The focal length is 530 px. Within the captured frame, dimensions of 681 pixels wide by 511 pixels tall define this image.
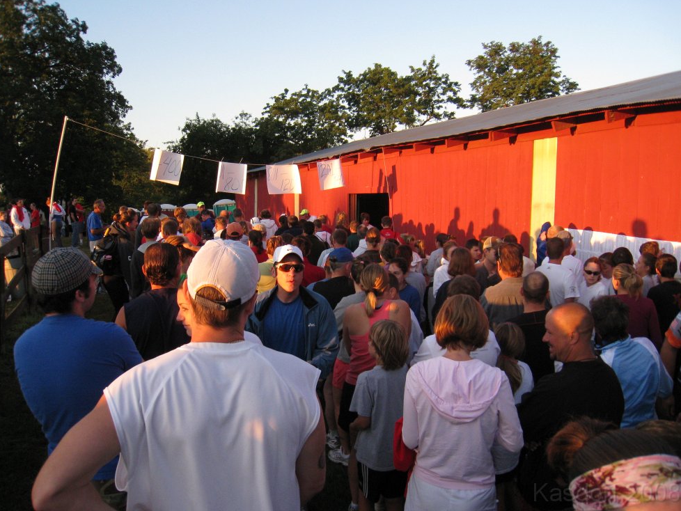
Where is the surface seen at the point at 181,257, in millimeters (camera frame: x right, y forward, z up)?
(-1514, 5004, -16)

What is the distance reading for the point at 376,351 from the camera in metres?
3.33

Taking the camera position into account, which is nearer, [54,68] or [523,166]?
[523,166]

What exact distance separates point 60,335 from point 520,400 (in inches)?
102

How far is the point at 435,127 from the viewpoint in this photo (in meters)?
15.2

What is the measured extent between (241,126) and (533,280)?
142 ft

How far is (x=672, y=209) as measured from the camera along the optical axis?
709cm

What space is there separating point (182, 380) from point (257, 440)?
0.27 m

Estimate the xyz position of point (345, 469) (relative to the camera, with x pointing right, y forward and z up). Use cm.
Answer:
(5, 458, -186)

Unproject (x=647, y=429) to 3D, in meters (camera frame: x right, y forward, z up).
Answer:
(0.95, 1.63, -0.54)

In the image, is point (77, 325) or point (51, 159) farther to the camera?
point (51, 159)

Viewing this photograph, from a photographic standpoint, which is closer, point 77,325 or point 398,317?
point 77,325

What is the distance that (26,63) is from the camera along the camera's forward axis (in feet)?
95.5

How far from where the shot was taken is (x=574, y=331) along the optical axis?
2.82m

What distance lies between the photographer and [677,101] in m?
6.58

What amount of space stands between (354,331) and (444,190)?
882 centimetres

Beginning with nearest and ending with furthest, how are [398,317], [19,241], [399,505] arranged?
[399,505] → [398,317] → [19,241]

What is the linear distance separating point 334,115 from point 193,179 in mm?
15184

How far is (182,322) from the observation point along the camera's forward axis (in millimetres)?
3597

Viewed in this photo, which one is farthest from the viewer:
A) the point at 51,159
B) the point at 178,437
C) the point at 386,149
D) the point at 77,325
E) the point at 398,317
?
the point at 51,159

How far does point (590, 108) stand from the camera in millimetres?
7612

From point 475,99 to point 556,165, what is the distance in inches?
1560

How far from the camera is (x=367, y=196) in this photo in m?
18.9
